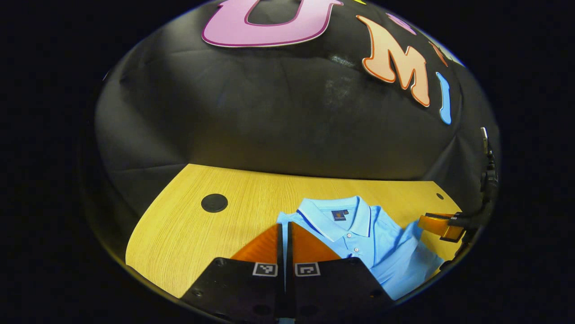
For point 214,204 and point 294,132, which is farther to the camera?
point 294,132

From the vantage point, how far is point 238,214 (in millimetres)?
210

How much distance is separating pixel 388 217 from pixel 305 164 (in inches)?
9.31

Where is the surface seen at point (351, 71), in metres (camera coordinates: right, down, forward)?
(0.129, -0.215, 0.211)

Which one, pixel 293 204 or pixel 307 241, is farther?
pixel 293 204

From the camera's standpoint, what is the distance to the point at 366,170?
35.9 cm

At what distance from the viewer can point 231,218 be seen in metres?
0.20

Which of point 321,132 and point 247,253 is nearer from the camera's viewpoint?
point 247,253

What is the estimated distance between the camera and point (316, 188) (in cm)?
31.3

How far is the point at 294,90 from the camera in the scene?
23.6 centimetres

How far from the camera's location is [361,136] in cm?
30.0

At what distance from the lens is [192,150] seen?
284 mm

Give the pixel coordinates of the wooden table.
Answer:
(179,234)

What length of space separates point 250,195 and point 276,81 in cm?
24.7

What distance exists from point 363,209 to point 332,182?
4.45 inches

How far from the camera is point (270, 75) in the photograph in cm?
21.5

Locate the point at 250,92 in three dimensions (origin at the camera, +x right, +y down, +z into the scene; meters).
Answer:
(-0.069, -0.155, 0.231)

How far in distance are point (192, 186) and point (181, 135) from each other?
138 mm

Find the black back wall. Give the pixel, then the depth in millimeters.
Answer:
(269,112), 259 millimeters
